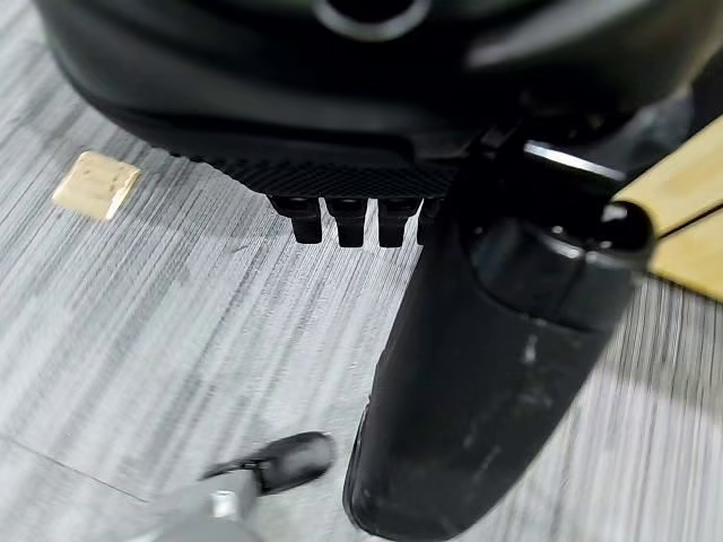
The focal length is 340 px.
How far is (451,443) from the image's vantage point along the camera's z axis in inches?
2.47

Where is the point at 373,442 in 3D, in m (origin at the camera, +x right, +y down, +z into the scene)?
(-0.001, 0.034, 0.076)

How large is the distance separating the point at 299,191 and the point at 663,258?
0.747 metres

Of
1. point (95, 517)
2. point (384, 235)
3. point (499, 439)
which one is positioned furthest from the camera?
point (95, 517)

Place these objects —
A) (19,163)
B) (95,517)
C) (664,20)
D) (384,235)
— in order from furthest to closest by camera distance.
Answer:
(19,163)
(95,517)
(384,235)
(664,20)

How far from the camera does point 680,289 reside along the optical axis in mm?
702

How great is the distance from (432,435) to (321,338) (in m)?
0.559

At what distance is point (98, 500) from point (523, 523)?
25.68 inches

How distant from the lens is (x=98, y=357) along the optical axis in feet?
1.853

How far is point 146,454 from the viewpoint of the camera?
0.528 m

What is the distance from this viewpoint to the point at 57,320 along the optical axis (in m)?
0.575

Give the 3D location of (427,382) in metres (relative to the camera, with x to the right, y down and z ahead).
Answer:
(0.009, 0.017, 0.060)

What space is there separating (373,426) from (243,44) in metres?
0.072

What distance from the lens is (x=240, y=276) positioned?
0.626 meters

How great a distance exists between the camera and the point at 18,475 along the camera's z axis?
0.502m

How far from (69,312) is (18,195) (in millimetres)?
262

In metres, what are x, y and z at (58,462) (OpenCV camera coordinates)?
(-0.488, 0.266, 0.514)

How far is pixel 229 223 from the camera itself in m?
0.654

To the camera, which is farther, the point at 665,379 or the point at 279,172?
the point at 665,379

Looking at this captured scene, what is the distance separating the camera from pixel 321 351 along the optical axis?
1.971 ft

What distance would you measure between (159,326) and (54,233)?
27.0 centimetres

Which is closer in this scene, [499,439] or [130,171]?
[499,439]

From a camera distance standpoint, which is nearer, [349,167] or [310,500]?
[349,167]
